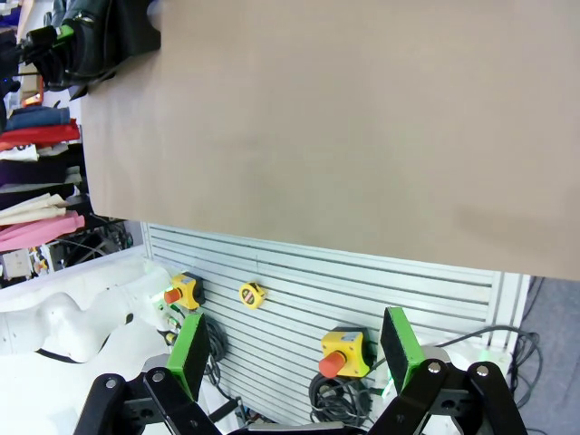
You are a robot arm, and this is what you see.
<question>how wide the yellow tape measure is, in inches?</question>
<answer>2.3 inches</answer>
